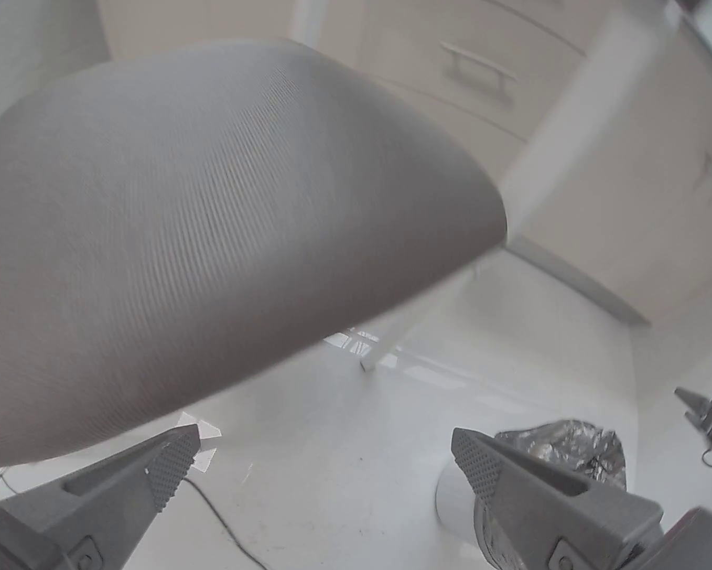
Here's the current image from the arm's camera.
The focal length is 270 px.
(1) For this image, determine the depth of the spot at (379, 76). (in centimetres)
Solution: 50cm
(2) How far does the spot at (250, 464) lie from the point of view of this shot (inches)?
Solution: 15in
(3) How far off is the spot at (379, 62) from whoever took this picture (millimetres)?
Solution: 474mm
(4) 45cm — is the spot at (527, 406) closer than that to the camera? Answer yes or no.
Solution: no
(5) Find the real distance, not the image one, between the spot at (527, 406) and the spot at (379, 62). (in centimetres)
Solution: 84cm
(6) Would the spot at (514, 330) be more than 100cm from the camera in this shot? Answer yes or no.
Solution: no
